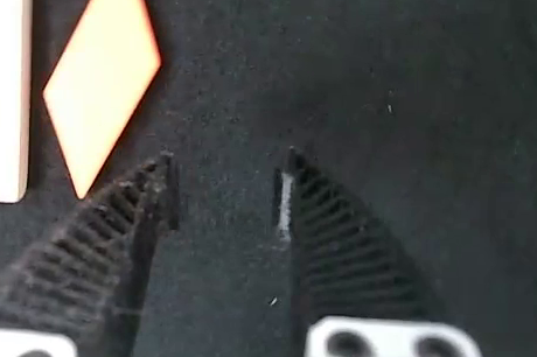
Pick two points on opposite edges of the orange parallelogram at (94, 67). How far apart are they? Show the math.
Real size ≈ 2.7 cm
Edge pixels: (63, 52), (145, 92)
Size in the image = √((145 − 63)² + (92 − 52)²) = 91 px
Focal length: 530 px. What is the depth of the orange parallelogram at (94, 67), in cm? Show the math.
Distance from the camera = focal length × real size / size in the image = 530 × 2.7 / 91 = 15.7 cm
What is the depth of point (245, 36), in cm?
16.2
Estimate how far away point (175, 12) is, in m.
0.160
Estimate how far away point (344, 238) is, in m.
0.101
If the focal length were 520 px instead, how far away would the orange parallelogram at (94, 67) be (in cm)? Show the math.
Distance from the camera = focal length × real size / size in the image = 520 × 2.7 / 91 = 15.4 cm
